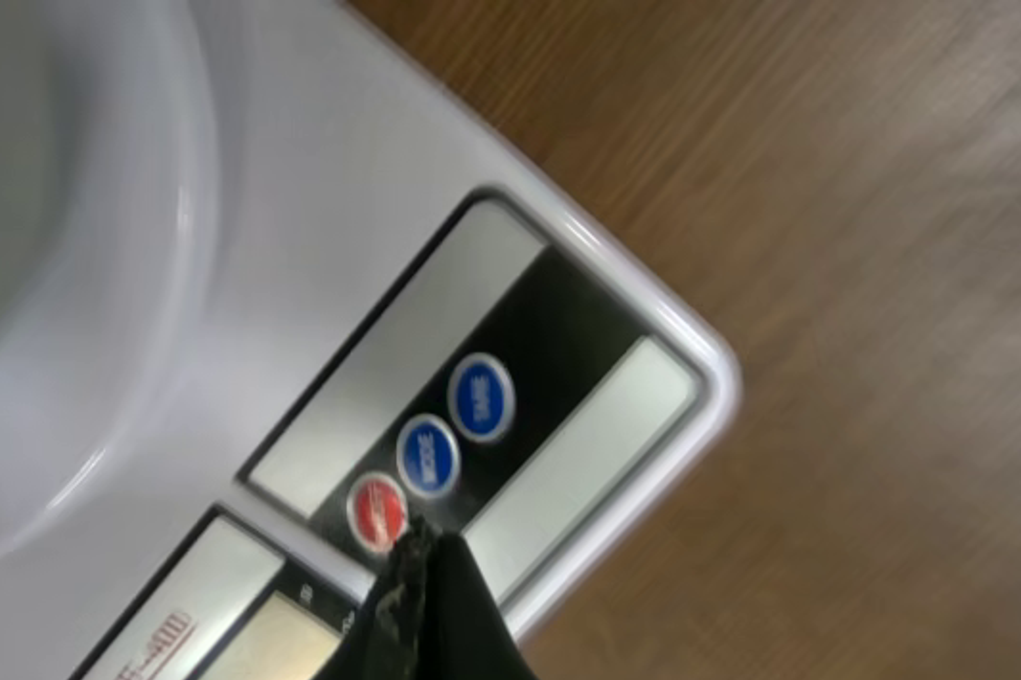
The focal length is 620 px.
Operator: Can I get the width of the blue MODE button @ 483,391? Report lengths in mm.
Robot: ~11 mm.
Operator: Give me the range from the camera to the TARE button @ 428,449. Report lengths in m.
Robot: ~0.111 m.
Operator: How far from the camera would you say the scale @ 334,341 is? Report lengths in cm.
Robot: ~10.7 cm.
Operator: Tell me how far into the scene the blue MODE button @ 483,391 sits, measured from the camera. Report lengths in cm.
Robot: ~10.9 cm.
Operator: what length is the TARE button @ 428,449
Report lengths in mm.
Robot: ~16 mm.
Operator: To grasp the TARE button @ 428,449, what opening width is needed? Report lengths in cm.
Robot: ~1.1 cm.
